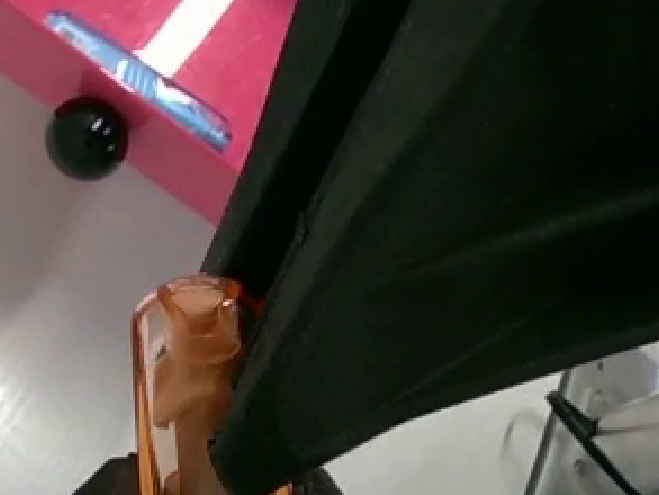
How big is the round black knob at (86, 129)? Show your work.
True size: about 2.9 cm
Opposite edges: (86, 97), (86, 178)
Size in the image = 178 - 97 = 81 px
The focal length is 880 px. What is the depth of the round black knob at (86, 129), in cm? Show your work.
Depth = focal length * true size / size in the image = 880 * 2.9 / 81 = 31.5 cm
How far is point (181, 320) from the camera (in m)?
0.13
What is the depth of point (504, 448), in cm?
54.5
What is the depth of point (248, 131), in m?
0.37
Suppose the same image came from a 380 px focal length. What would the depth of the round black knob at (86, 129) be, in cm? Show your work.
Depth = focal length * true size / size in the image = 380 * 2.9 / 81 = 13.6 cm
